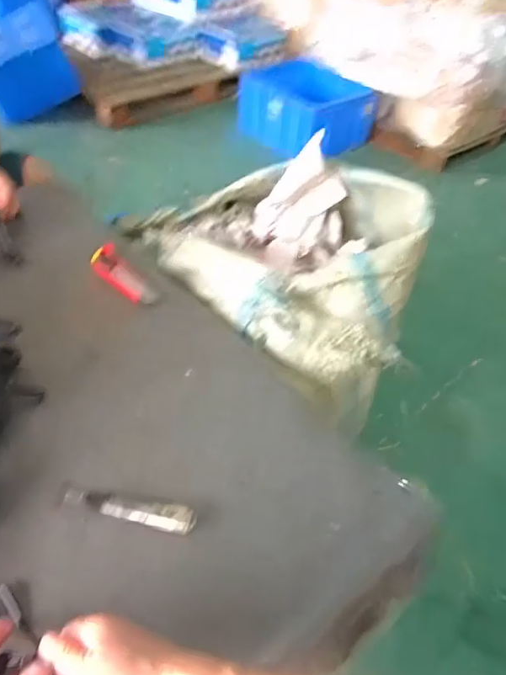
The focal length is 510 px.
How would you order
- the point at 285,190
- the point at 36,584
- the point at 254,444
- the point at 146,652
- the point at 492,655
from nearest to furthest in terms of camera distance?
the point at 146,652 → the point at 36,584 → the point at 254,444 → the point at 285,190 → the point at 492,655

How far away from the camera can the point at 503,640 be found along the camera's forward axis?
1.142m

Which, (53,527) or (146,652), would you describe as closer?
(146,652)

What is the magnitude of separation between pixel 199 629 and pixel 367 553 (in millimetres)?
189

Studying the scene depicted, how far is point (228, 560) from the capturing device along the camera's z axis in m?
0.524

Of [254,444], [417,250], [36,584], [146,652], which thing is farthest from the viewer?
[417,250]

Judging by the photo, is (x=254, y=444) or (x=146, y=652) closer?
(x=146, y=652)

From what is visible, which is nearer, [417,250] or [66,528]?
[66,528]

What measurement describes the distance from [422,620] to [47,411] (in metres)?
0.940

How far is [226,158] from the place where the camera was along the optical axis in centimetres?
273.8

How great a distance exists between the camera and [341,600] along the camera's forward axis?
503 millimetres

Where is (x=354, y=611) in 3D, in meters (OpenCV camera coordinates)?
(0.102, 0.278, 0.499)

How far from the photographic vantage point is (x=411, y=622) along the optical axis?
3.563 ft

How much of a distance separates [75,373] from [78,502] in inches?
7.96

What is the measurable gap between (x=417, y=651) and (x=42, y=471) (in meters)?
0.943

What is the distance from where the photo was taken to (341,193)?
101.0 centimetres

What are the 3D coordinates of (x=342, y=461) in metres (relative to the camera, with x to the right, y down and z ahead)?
(0.103, 0.147, 0.590)

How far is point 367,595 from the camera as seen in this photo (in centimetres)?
50.7

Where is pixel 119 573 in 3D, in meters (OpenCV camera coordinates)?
(-0.136, 0.239, 0.489)

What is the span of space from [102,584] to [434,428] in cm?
133.0

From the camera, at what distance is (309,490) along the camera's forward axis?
575mm

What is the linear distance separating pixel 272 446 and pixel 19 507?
29.2 centimetres

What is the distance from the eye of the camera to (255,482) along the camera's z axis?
0.578 meters
